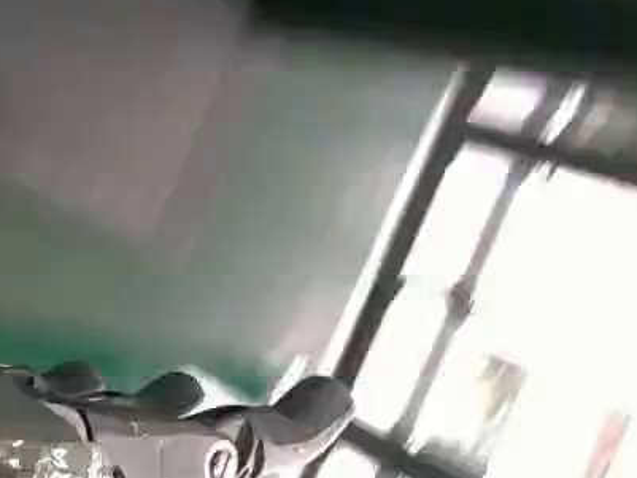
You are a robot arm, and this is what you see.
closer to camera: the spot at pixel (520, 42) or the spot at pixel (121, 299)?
The spot at pixel (520, 42)

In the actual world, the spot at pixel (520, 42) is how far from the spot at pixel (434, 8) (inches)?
1.8 inches

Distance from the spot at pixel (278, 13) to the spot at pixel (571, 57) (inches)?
6.1 inches

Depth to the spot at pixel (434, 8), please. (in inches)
13.9 inches

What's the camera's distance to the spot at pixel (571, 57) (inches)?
12.8 inches

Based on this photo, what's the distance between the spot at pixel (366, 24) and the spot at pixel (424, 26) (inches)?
1.2 inches

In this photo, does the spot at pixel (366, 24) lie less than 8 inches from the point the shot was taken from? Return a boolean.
False

